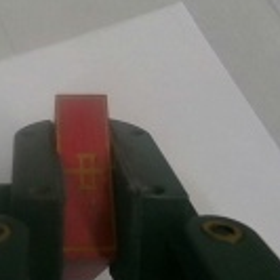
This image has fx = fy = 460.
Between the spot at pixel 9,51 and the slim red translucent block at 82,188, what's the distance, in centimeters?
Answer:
7
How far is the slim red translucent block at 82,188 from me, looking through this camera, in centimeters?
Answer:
9
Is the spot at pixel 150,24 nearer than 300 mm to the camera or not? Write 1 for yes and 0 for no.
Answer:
1
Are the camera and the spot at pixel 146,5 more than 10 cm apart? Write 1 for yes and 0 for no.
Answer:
1
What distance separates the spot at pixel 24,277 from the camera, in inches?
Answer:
2
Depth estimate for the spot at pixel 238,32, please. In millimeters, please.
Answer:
165
